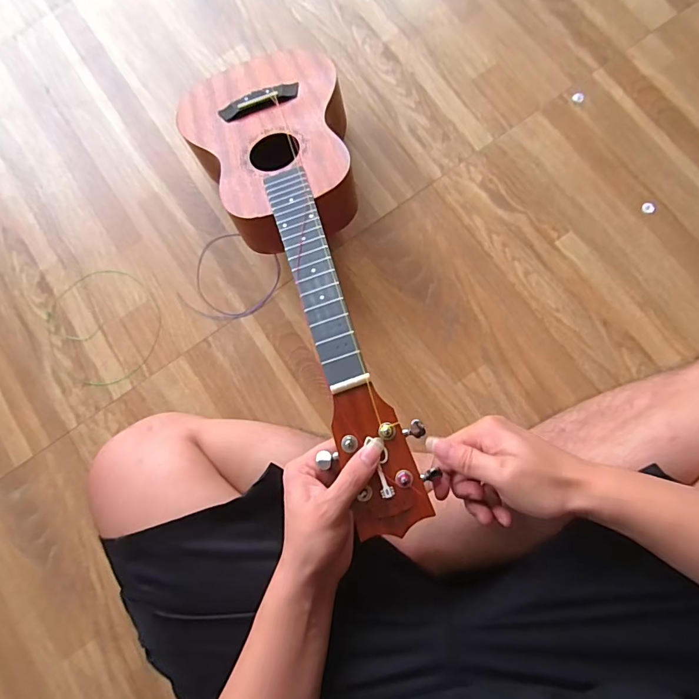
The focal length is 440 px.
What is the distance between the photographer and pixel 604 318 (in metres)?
0.556

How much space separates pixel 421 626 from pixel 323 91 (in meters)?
0.574

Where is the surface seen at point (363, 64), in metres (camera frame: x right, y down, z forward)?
(0.021, -0.417, 0.639)

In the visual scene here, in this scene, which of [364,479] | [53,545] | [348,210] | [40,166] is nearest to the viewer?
[364,479]

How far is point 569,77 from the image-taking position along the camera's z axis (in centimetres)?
60.9

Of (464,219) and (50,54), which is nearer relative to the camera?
(464,219)

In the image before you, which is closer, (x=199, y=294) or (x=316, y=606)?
(x=316, y=606)

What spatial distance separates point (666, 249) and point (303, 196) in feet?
1.535

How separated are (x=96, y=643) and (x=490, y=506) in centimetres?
51.7

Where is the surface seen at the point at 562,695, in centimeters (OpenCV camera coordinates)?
(15.0, 24.3, 30.7)

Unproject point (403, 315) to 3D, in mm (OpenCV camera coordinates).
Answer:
(71, -45, 574)

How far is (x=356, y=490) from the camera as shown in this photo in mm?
337

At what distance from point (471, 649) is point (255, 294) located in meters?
0.457

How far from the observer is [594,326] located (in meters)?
0.556

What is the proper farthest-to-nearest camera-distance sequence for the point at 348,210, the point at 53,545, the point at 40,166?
the point at 40,166, the point at 53,545, the point at 348,210

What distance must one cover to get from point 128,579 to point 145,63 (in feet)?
2.316

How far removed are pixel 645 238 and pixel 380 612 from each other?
21.59 inches

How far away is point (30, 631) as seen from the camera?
54.9 centimetres

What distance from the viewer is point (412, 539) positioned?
0.435 metres

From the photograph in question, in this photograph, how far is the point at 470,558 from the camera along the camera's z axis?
41.6 centimetres

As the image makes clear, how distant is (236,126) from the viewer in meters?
0.529

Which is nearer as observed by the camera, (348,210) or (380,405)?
(380,405)

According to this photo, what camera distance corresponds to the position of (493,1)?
63.7 centimetres
